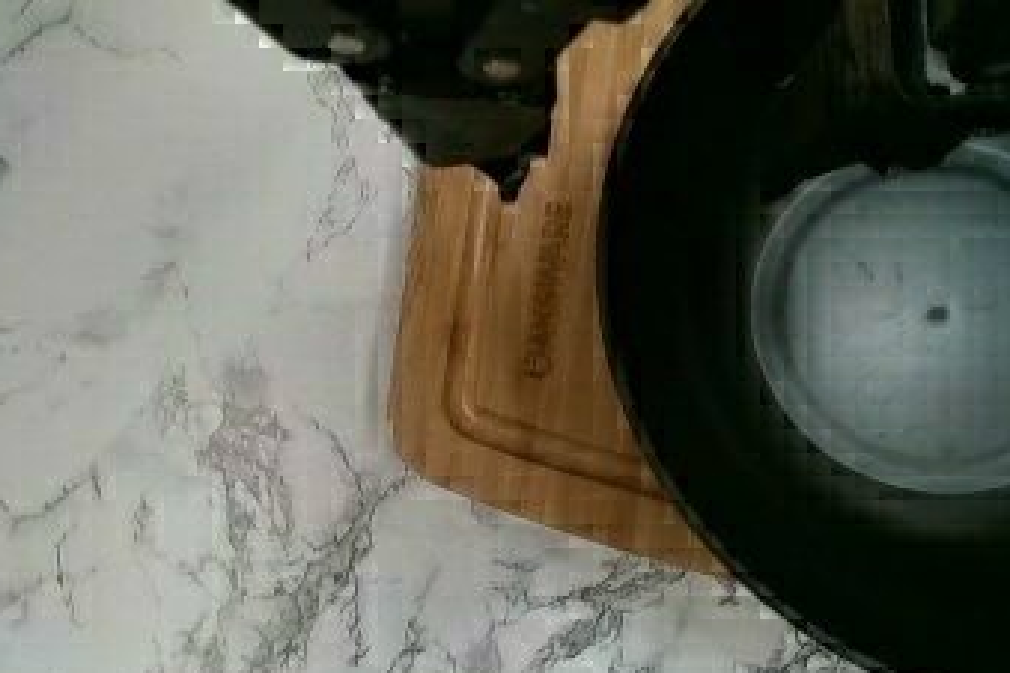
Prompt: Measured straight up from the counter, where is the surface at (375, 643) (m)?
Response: 0.000 meters.

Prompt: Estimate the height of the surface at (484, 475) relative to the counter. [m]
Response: 0.021 meters.

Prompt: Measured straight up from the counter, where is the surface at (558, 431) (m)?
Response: 0.019 meters.

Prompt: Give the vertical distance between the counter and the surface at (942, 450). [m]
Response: 0.016 meters.

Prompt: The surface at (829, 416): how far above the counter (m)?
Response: 0.016 meters.

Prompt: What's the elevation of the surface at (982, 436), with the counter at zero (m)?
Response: 0.015 meters.

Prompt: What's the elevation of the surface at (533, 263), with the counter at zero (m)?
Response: 0.019 meters.

